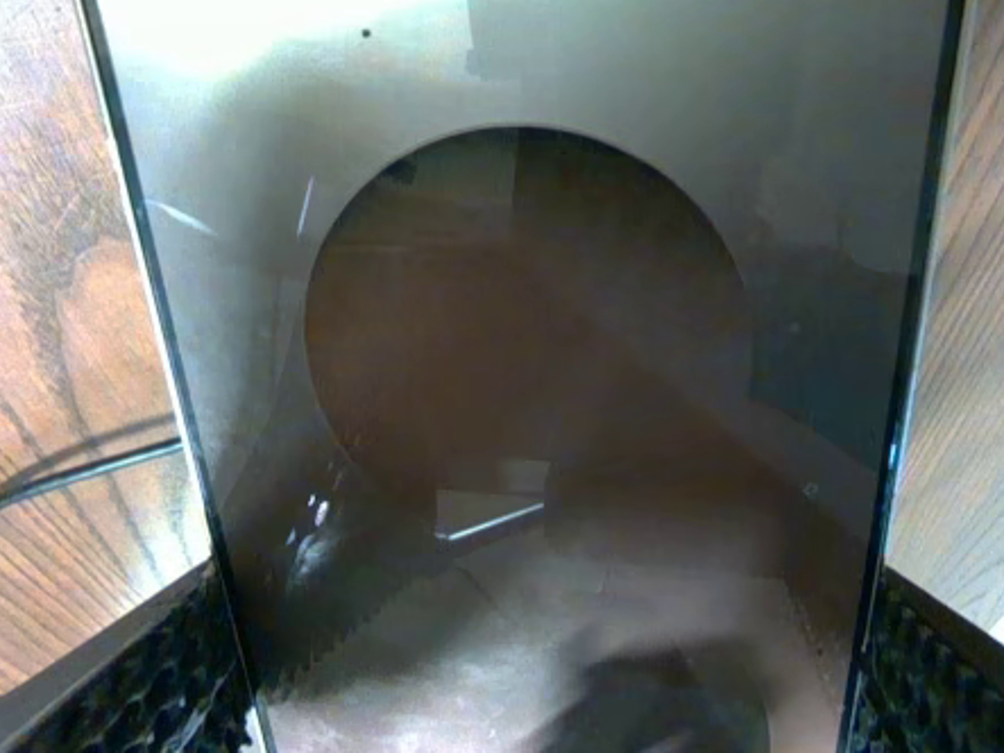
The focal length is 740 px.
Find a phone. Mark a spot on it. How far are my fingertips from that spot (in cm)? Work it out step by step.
Where the fingertips would meet: pixel (560, 606), depth ≈ 9.5 cm
Phone: pixel (529, 164), depth ≈ 7.1 cm
Forward = object depth - fingertip depth = 7.1 - 9.5 = -2.4 cm
Right of the fingertips ≈ -0.3 cm
Down from the fingertips ≈ -5.1 cm
Total distance = sqrt(forward^2 + right^2 + down^2) = sqrt((-2.4)^2 + (-0.3)^2 + (-5.1)^2) = 5.6 cm
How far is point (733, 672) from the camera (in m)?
0.09
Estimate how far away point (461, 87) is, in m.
0.07
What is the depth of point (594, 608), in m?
0.09
